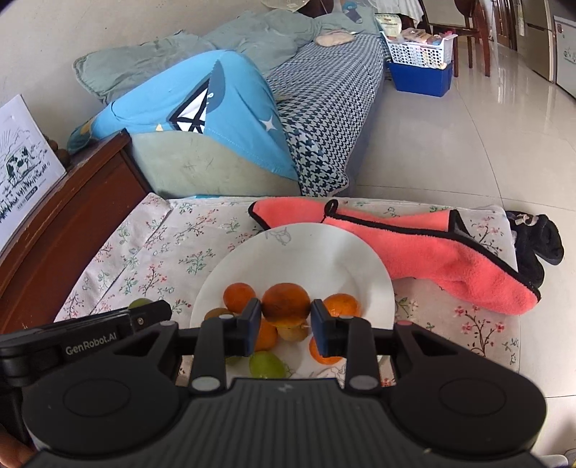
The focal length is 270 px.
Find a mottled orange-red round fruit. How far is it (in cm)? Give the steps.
Position in the image: (237, 296)
Endpoints: (227, 308), (247, 284)
Span in the image = sqrt((247 - 227)**2 + (308 - 284)**2) = 31 px
True span ~ 3.1 cm
Distance = focal length * true span / span in the image = 270 * 3.1 / 31 = 27.0 cm
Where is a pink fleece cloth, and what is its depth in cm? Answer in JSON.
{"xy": [424, 246], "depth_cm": 20.8}
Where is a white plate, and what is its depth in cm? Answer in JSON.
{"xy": [324, 259], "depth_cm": 26.9}
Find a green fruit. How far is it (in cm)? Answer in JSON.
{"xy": [265, 364], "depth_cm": 19.7}
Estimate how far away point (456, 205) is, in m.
0.678
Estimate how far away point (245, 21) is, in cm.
96.1
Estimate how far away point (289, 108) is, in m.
0.492
